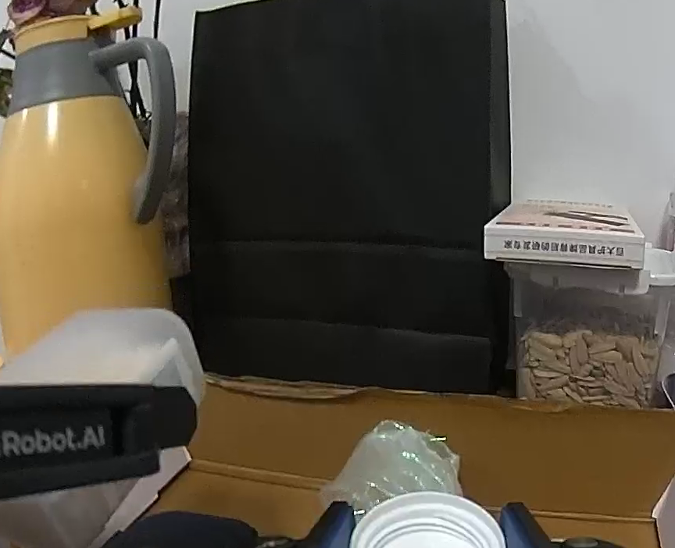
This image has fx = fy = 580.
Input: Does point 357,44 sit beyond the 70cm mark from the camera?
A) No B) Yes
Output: A
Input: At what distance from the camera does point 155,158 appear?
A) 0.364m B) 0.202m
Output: A
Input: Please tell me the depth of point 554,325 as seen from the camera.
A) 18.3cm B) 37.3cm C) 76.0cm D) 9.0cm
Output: B
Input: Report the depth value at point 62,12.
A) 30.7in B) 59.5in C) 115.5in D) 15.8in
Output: D
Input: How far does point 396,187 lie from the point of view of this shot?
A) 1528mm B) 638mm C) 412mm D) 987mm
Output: C
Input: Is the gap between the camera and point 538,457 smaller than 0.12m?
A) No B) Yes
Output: A
